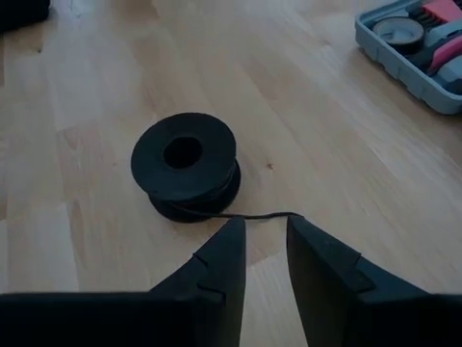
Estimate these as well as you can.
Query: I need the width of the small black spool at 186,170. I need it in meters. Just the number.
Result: 0.061
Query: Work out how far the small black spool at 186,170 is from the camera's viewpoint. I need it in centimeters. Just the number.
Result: 18.6
